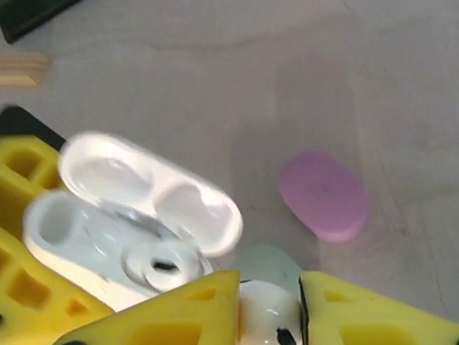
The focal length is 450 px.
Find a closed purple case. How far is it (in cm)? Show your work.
Position in the image: (322, 192)
Endpoints: (289, 162), (361, 229)
Size in the image = √((361 − 289)² + (229 − 162)²) = 98 px
Real size ≈ 6.0 cm
Distance from the camera = focal length × real size ÷ size in the image = 450 × 6.0 ÷ 98 = 27.6 cm
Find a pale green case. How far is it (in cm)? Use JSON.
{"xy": [268, 265], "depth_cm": 24.8}
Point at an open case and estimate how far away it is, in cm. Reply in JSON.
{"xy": [132, 215], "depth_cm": 14.1}
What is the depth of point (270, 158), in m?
0.31
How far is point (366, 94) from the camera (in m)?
0.33
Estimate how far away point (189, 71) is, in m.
0.38
